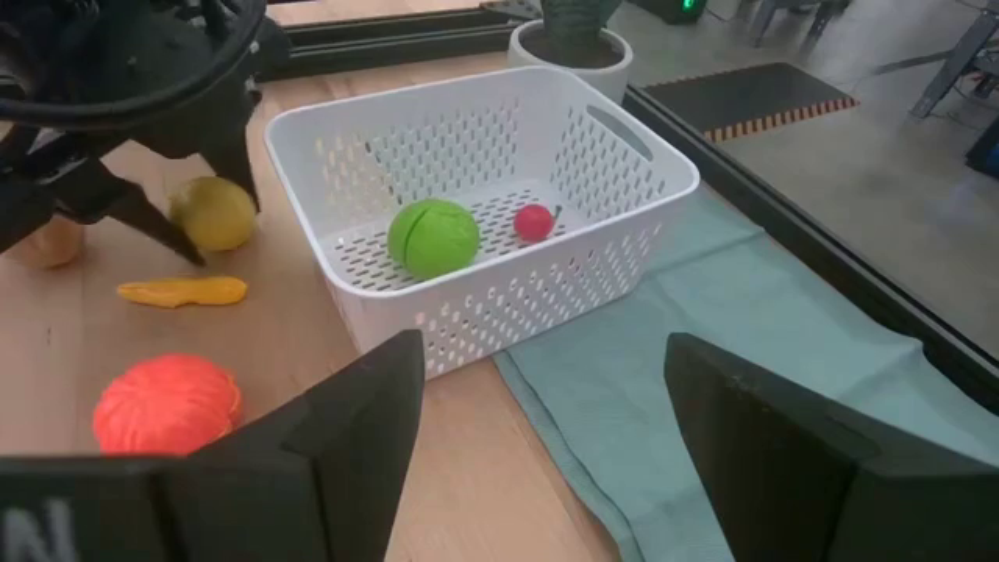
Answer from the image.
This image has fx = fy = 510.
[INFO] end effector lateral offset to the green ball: Left 1.9 in.
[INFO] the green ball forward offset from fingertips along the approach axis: 7.0 in.
